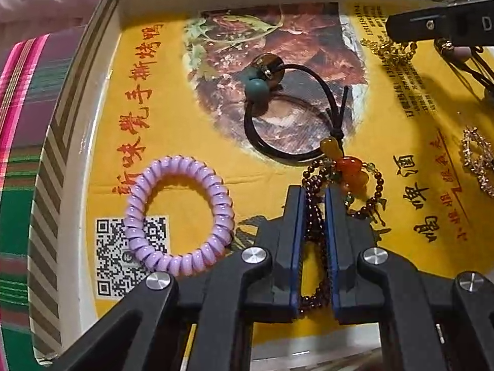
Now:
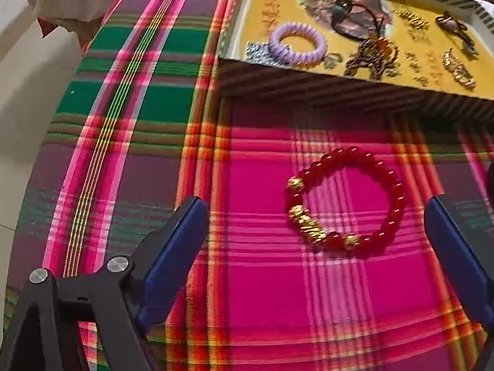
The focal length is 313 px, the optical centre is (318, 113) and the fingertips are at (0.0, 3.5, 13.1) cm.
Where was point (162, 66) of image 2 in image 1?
[1, 289]
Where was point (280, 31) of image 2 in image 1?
[146, 185]
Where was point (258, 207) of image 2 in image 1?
out of view
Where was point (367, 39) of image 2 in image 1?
[318, 153]
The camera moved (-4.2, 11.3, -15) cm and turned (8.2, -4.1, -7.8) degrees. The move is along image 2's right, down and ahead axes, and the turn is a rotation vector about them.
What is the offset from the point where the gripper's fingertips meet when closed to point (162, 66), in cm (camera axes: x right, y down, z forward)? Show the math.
In image 1: (1, 289)
Lens distortion: too large to triangulate
Depth by eye: about 22.3 cm
Right of the camera: about -12.3 cm
Down from the camera: about -3.6 cm
From the fingertips = (right, down, depth) - fingertips = (-12.3, -3.6, 22.3) - (0.0, 3.5, 13.1) = (-12.3, -7.1, 9.2) cm
Is that point where the fingertips would close? no
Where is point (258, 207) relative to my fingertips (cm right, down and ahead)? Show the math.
In image 1: out of view, so can't triangulate
Depth by eye: about 16.6 cm
Right of the camera: about -3.3 cm
Down from the camera: about 5.2 cm
From the fingertips = (right, down, depth) - fingertips = (-3.3, 5.2, 16.6) - (0.0, 3.5, 13.1) = (-3.3, 1.7, 3.5) cm
Is that point where the fingertips would close? no
